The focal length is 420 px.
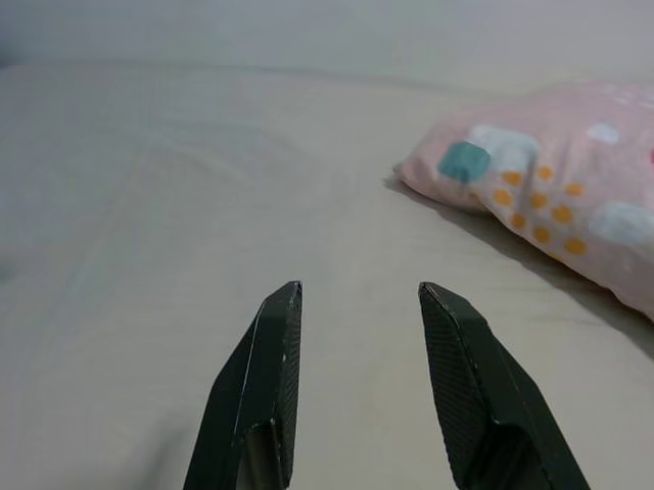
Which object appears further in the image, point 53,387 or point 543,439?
point 53,387

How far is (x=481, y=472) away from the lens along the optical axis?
7.3 cm

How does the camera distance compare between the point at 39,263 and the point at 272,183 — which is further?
the point at 272,183

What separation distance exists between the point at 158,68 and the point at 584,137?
76.8 centimetres

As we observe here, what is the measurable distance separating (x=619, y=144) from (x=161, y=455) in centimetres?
44.7

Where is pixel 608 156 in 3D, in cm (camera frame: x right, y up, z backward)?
(25.0, 7.3, -36.3)

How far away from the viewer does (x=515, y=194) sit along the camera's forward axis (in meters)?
0.391

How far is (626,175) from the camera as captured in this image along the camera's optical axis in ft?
1.141

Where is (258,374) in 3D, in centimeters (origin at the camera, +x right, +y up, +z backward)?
(-1.2, -2.4, -7.5)

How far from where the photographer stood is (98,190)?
19.96 inches

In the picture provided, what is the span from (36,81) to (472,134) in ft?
2.669

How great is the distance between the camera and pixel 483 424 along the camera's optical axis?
6.9cm

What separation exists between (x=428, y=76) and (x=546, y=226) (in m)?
0.586

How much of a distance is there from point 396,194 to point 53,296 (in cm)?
36.8

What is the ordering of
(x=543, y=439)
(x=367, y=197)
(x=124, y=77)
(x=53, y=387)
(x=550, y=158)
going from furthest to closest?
(x=124, y=77)
(x=367, y=197)
(x=550, y=158)
(x=53, y=387)
(x=543, y=439)

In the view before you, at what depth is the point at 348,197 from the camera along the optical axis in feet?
1.609

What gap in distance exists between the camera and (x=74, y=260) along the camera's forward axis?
41.1cm

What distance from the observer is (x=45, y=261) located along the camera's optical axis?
1.347 ft

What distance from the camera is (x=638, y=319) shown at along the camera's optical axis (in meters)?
0.365

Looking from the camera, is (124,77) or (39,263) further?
(124,77)

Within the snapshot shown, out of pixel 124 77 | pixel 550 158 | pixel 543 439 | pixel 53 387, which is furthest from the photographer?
pixel 124 77

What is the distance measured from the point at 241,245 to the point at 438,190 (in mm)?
219

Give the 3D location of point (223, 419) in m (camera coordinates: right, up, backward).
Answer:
(-0.017, -0.030, -0.068)
